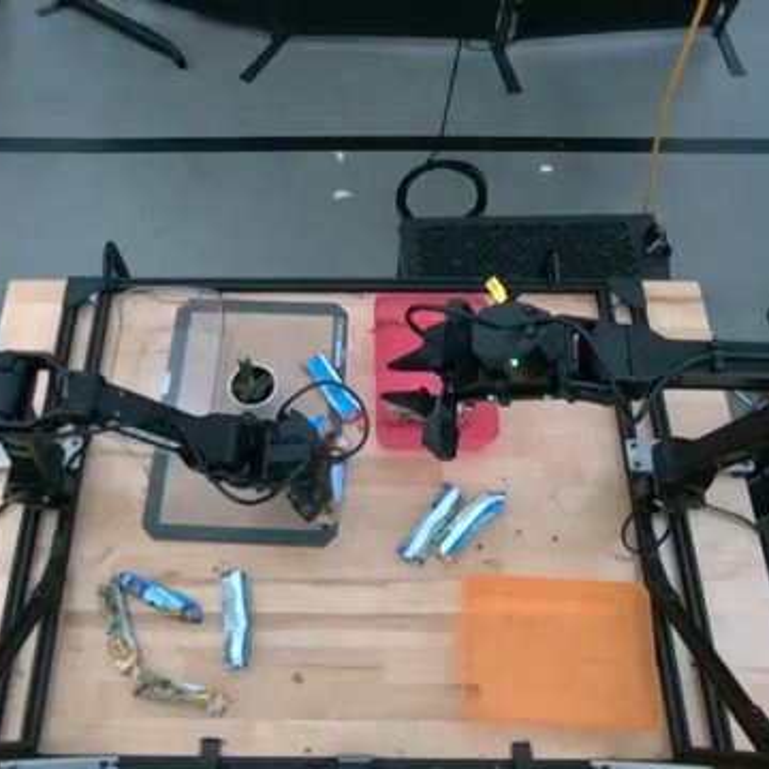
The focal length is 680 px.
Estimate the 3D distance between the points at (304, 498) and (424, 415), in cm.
30.5
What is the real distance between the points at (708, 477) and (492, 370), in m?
0.389
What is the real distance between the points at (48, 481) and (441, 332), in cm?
56.3
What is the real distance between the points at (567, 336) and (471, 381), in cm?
10.6
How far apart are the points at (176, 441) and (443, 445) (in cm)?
29.7
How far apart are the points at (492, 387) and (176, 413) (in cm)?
35.1
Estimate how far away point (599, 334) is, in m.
0.661
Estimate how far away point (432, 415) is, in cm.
71.0
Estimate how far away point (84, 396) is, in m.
0.694
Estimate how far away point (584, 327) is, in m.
0.686
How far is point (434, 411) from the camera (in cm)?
71.1
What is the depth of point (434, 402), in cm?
74.2
